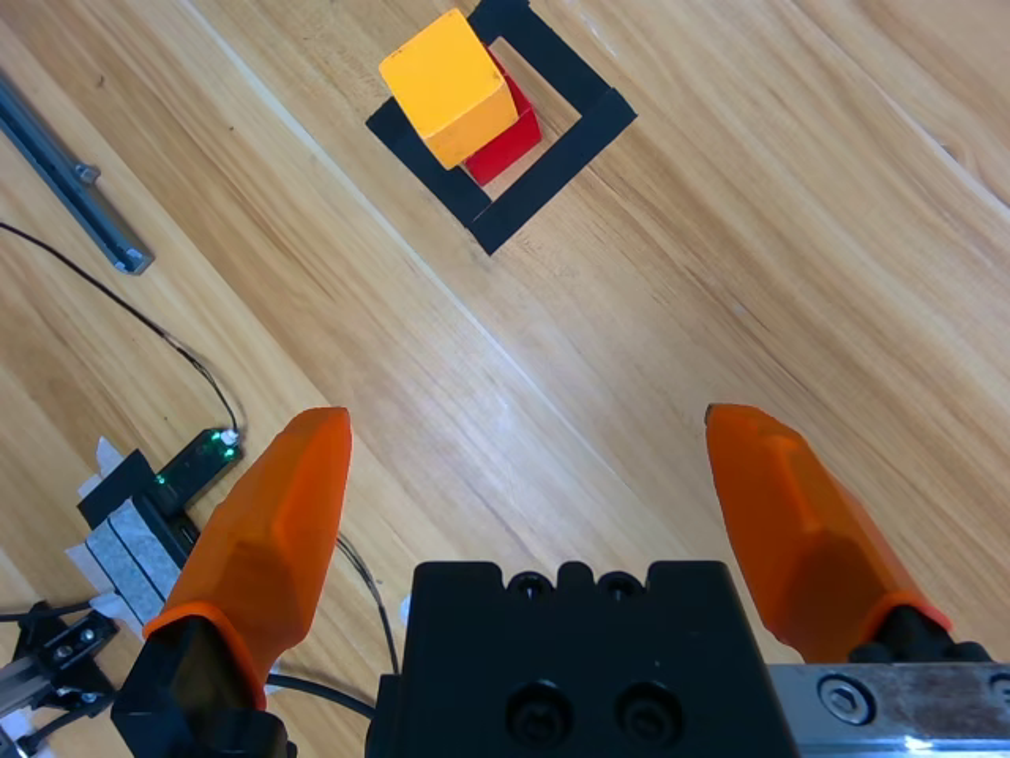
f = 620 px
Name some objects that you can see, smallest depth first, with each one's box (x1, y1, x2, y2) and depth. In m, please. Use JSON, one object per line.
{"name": "yellow block", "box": [380, 9, 518, 169], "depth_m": 0.245}
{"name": "red block", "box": [464, 55, 541, 186], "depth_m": 0.304}
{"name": "black tape square", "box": [366, 0, 636, 254], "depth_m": 0.313}
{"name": "metal rail", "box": [0, 73, 153, 275], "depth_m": 0.351}

